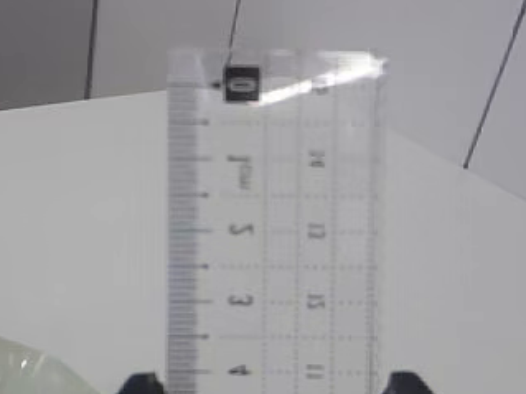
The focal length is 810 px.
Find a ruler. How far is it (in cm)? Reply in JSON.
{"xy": [274, 381], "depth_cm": 12.4}
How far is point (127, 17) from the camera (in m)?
1.310
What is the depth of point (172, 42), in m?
1.243
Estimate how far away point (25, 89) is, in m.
1.347
